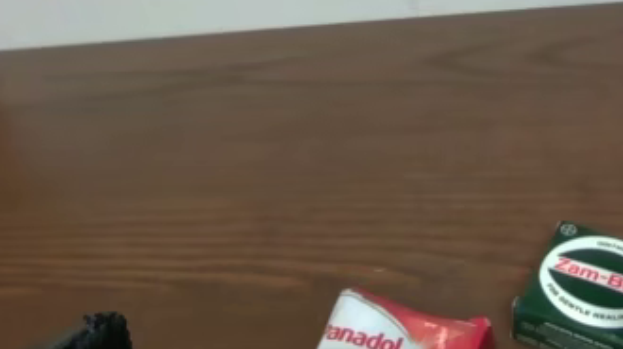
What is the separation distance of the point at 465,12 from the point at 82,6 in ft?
1.35

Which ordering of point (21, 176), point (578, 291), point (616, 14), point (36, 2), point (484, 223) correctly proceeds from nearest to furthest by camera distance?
point (578, 291) → point (484, 223) → point (21, 176) → point (616, 14) → point (36, 2)

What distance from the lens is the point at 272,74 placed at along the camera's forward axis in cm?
55.8

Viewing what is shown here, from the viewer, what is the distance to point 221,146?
18.66 inches

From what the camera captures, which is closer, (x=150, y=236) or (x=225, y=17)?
(x=150, y=236)

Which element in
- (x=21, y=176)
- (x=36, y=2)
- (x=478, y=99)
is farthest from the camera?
(x=36, y=2)

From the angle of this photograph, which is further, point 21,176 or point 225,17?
point 225,17

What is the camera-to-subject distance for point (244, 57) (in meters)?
0.60

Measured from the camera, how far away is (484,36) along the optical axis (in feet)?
1.77

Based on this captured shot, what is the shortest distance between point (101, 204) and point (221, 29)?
28.9 centimetres

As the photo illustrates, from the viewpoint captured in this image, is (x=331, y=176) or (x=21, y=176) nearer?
(x=331, y=176)

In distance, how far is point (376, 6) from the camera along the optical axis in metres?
0.61

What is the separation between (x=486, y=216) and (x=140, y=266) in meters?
0.20

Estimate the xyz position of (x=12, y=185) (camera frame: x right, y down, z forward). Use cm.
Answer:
(-21.6, 0.7, 48.8)

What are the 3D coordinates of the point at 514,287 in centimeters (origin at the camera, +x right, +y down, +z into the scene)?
(10.4, 5.8, 30.6)

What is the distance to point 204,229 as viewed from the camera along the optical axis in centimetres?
39.7

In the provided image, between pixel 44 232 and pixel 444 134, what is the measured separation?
272mm

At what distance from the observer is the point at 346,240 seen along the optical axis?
1.184 feet

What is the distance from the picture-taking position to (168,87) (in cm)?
57.6

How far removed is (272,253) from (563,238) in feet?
0.54

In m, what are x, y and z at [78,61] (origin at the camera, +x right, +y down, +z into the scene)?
(-0.238, -0.119, 0.669)

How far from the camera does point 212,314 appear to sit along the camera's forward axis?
338 mm

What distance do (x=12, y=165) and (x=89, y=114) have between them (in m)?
0.08
